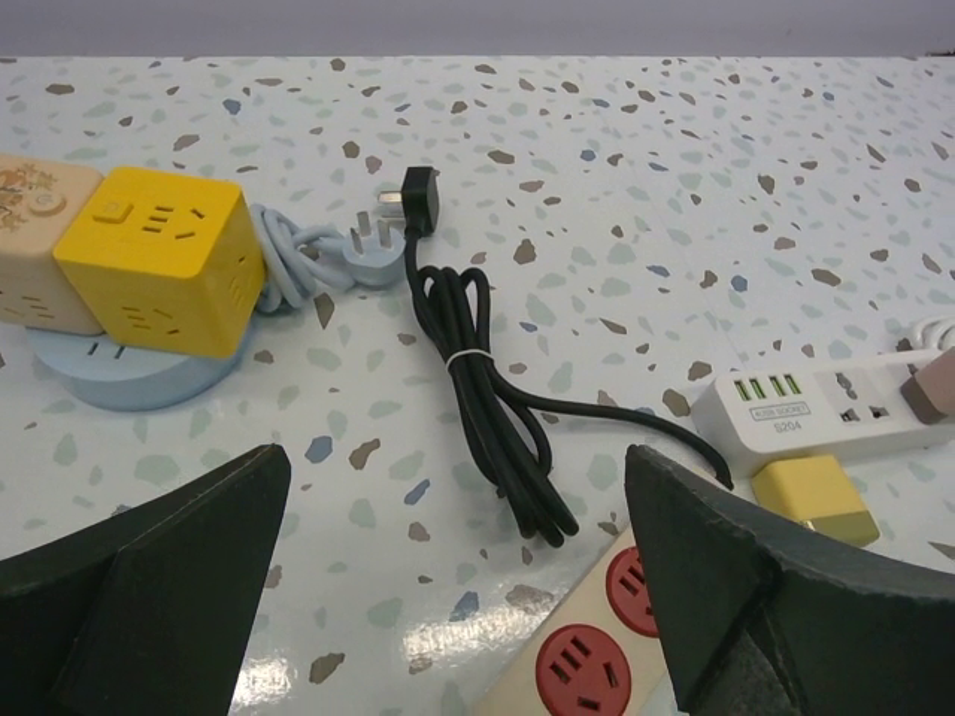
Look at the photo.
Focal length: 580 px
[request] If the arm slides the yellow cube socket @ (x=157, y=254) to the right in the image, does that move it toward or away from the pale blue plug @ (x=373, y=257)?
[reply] Toward.
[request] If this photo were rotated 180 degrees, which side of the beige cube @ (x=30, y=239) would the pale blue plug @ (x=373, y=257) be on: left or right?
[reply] Left.
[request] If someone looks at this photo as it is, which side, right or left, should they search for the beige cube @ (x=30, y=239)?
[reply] Left.
